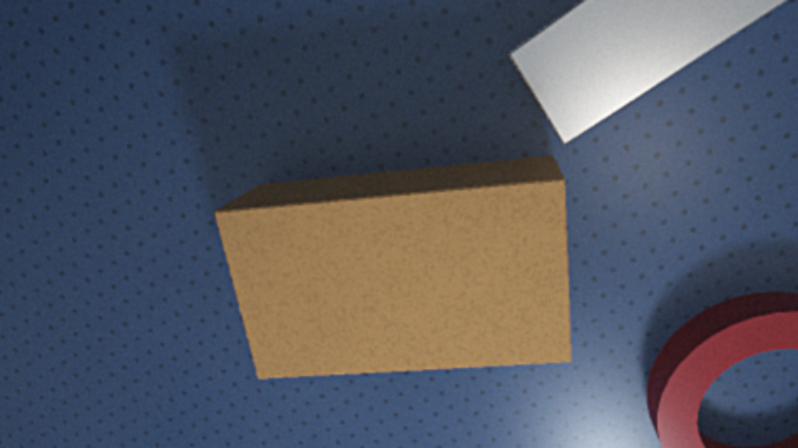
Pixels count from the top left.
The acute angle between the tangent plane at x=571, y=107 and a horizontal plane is 0°.
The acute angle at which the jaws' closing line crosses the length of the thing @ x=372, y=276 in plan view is 6°.
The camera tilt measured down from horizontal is 71°.
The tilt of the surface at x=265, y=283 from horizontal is 0°.
